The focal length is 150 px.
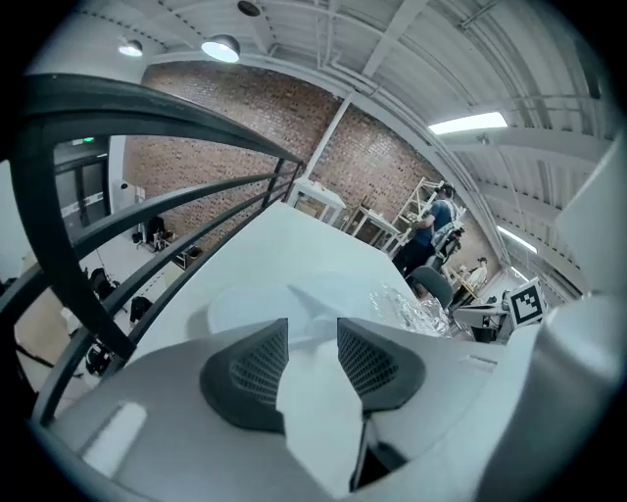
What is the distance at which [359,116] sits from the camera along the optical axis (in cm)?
211.6

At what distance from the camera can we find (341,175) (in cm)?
267.1

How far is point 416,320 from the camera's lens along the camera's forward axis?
34.4 centimetres

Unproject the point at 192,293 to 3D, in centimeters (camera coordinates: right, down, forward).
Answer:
(-15.7, 5.9, 15.8)

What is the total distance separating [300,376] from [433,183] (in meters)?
3.53

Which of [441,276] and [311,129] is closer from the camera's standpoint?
[441,276]

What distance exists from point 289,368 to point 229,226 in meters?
3.15

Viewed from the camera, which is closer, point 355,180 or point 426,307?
point 426,307

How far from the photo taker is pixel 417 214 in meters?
2.84

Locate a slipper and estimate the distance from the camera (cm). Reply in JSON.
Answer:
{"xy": [295, 307], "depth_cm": 22.3}

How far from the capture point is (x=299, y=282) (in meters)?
0.28

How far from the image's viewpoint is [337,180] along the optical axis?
2722mm

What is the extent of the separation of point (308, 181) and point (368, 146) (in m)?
1.66

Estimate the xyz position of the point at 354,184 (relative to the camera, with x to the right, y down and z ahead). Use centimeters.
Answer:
(81.2, -125.9, 274.8)

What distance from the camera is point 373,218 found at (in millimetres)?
2438

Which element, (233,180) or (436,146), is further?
(436,146)

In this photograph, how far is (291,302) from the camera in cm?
22.8

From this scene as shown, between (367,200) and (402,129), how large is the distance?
63.00 inches
